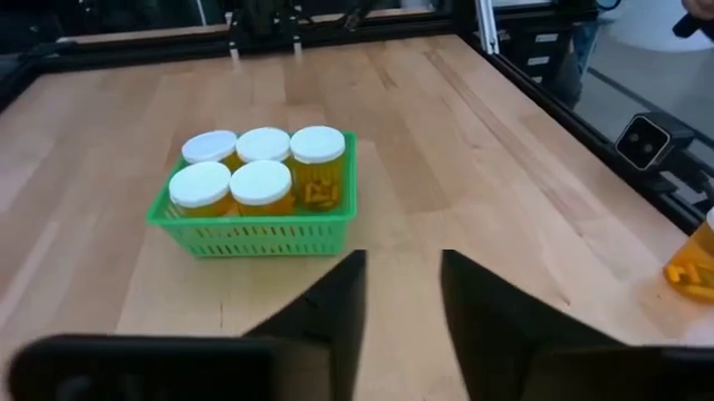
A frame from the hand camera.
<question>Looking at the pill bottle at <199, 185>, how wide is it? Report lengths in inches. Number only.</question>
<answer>1.7</answer>
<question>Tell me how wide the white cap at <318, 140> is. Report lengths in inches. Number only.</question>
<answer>1.8</answer>
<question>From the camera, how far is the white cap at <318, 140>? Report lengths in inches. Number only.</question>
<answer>12.0</answer>
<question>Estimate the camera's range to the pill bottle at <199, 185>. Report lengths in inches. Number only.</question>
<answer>10.5</answer>
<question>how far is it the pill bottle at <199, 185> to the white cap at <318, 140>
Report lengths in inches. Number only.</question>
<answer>3.9</answer>
